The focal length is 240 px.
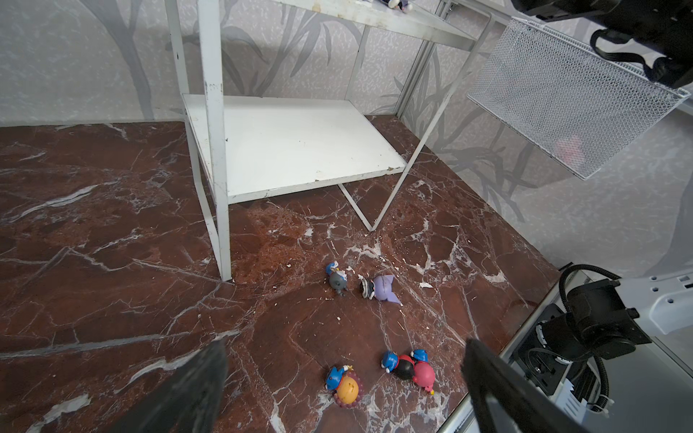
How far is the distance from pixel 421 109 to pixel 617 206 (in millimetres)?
615

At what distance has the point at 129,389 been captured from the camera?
261 millimetres

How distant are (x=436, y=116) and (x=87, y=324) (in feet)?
1.650

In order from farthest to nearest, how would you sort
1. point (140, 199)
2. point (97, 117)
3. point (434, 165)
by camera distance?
point (434, 165) > point (97, 117) > point (140, 199)

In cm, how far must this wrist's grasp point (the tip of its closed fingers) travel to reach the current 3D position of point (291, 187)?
22.4

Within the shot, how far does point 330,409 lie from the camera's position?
11.91 inches

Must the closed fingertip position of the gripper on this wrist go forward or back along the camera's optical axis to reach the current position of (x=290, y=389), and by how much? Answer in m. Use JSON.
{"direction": "forward", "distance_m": 0.209}

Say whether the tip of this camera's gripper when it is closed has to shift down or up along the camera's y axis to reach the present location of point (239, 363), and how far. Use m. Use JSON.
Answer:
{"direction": "down", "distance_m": 0.122}

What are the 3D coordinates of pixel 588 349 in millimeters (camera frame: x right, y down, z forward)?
(394, 203, 392)

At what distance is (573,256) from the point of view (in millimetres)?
658

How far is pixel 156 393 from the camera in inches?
2.62

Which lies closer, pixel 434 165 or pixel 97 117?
pixel 97 117

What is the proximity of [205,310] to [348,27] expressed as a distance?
0.717 metres

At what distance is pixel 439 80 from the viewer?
84.8 centimetres

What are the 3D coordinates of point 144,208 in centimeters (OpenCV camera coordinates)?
(-32.7, -1.0, 39.6)

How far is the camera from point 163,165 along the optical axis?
18.16 inches

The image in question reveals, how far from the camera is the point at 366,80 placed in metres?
0.819

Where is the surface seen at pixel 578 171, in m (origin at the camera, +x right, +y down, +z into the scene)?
(0.515, -0.092, 0.536)

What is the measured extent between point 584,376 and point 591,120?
50.5cm

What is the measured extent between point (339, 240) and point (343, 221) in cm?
4.9

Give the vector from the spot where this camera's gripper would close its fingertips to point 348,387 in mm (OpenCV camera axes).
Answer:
(4, 147, 205)

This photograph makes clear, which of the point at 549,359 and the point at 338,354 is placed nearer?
the point at 338,354

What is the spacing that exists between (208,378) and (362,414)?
0.984 feet

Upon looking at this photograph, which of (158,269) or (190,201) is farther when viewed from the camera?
(190,201)

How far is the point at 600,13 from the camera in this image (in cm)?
17.4

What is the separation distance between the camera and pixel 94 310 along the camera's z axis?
0.295 metres

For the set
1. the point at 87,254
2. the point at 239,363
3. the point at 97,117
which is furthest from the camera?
the point at 97,117
